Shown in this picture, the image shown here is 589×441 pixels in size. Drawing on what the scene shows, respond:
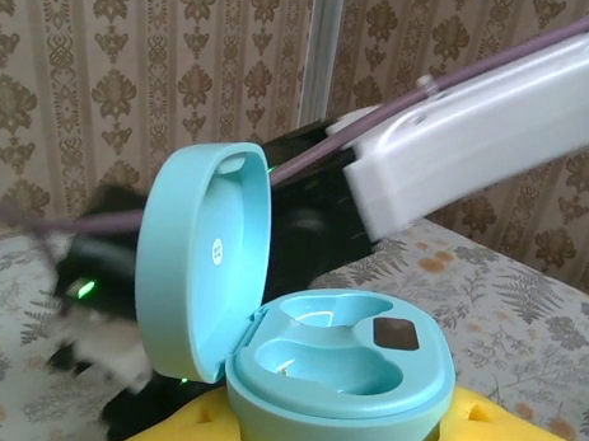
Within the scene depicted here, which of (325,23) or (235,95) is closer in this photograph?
(235,95)

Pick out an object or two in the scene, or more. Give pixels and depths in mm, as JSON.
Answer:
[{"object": "open charging case", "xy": [339, 398], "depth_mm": 70}]

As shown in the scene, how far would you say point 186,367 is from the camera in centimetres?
7.5

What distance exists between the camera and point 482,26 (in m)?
0.782

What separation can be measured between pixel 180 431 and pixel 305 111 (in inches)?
39.82

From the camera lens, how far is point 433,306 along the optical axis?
63.8 cm

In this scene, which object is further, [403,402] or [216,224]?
[216,224]

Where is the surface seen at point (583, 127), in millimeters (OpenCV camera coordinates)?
(151, -49, 250)

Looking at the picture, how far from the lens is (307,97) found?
103.6 cm

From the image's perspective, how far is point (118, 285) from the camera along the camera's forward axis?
257 mm

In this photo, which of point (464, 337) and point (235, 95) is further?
point (235, 95)

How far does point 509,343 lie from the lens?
0.588 m

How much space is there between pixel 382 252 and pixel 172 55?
0.441m

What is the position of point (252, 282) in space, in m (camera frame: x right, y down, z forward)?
(-0.009, 0.014, 0.114)

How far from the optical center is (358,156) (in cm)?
24.1

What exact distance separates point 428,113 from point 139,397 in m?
0.243

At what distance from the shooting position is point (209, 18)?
802 millimetres

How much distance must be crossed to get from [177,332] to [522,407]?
1.740 feet
